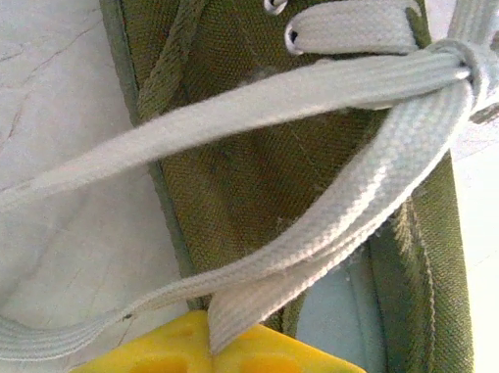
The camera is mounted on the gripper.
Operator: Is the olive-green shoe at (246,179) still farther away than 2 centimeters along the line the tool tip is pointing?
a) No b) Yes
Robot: b)
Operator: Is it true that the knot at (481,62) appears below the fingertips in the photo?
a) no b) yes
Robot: a)
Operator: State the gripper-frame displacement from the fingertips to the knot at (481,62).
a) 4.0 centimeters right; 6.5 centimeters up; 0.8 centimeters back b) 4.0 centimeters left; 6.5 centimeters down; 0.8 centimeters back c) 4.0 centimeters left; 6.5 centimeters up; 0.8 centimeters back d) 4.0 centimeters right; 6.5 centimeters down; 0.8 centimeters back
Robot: a)
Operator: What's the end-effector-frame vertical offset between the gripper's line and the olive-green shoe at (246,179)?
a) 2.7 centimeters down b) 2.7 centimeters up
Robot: b)
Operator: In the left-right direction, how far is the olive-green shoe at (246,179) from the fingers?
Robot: 0.9 centimeters right
